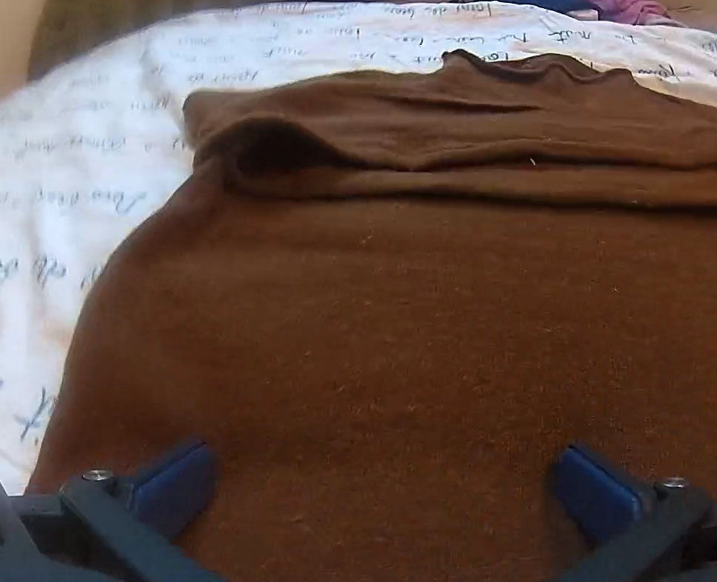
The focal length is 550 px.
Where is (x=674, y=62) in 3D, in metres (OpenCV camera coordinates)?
(0.288, -0.218, 0.418)

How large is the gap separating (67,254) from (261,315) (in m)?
0.097

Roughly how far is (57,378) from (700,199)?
0.274 metres

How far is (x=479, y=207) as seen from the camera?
0.722 feet

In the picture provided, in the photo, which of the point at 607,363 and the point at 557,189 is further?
the point at 557,189

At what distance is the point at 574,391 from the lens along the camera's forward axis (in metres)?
0.143

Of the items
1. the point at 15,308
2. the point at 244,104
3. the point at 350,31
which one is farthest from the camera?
the point at 350,31

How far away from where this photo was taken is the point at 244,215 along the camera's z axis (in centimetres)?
22.0

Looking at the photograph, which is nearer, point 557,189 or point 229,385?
point 229,385

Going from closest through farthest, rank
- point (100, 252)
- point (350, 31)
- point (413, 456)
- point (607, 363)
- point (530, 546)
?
point (530, 546) → point (413, 456) → point (607, 363) → point (100, 252) → point (350, 31)

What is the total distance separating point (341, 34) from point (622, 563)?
1.551 ft

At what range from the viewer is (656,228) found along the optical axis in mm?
209

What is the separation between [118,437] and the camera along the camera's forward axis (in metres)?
0.135

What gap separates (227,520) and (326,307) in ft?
0.249

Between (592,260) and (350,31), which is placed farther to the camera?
(350,31)

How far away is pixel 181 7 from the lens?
89.9cm

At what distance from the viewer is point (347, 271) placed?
188 mm

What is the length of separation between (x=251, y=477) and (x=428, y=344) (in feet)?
0.211

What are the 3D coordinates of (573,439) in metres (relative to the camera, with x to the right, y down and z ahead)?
(0.055, 0.038, 0.131)

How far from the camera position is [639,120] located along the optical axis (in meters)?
0.296

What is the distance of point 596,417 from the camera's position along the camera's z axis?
13.5 cm

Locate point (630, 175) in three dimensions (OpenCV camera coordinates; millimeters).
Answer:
(130, -57, 239)

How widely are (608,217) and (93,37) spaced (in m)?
0.942
